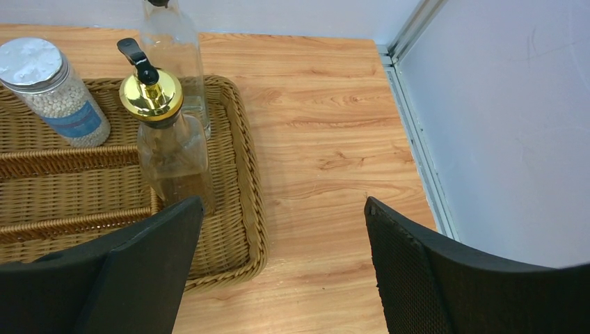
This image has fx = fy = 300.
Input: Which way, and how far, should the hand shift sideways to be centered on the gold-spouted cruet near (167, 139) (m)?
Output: 0.082 meters left
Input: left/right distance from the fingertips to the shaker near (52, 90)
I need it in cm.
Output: 23.5 centimeters left
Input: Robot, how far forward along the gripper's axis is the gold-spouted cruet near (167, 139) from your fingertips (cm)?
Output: 6.7 centimeters
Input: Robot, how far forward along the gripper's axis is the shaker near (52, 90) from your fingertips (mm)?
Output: 166 millimeters
